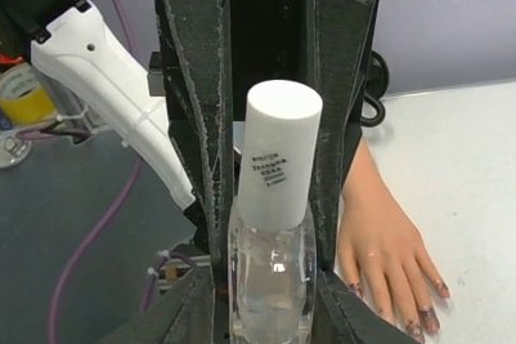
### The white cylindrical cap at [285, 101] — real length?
3.3 centimeters

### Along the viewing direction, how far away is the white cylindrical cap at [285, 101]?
11.0 centimeters

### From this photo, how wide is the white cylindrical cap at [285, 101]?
1.5 centimeters

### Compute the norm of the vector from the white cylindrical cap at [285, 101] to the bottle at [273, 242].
3.3 centimeters

